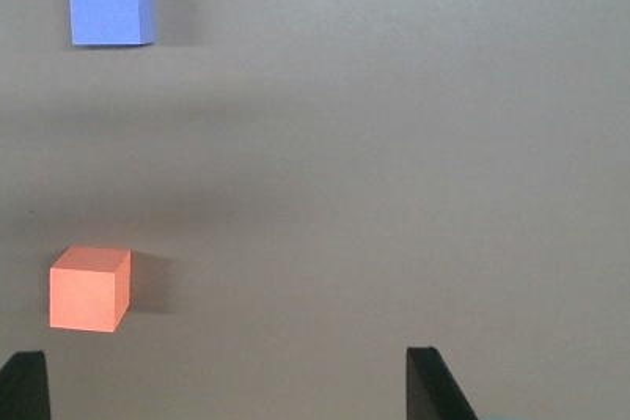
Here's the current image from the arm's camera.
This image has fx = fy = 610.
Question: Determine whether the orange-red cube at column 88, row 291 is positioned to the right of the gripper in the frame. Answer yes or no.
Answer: No

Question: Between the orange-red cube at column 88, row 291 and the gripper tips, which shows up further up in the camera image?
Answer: The orange-red cube at column 88, row 291

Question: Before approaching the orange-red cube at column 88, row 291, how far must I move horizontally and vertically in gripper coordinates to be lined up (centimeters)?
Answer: Left by 15.2 cm, down by 13.0 cm

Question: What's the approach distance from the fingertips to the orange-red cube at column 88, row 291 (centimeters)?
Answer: Approximately 39.1 cm

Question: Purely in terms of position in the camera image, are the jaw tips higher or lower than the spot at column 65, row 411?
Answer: Higher

